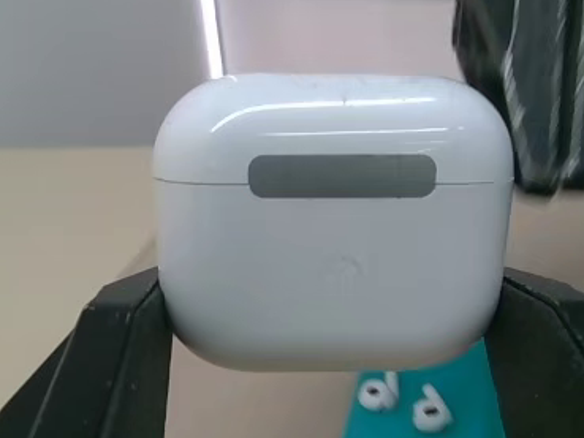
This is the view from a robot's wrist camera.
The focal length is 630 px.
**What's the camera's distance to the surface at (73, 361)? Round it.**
In camera coordinates, the surface at (73, 361) has a depth of 3 inches.

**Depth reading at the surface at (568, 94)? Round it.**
The camera is separated from the surface at (568, 94) by 3 inches.

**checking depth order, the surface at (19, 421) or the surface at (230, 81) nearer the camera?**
Of the surface at (19, 421) and the surface at (230, 81), nearest the camera position is the surface at (19, 421).

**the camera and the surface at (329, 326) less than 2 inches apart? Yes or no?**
no

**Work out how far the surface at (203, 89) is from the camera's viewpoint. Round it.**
In this image, the depth of the surface at (203, 89) is roughly 3 inches.

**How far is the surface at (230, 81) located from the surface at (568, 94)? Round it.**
The estimated distance from the surface at (568, 94) to the surface at (230, 81) is 2 inches.

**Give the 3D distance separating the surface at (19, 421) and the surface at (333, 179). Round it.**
The real-world distance between the surface at (19, 421) and the surface at (333, 179) is approximately 2 inches.

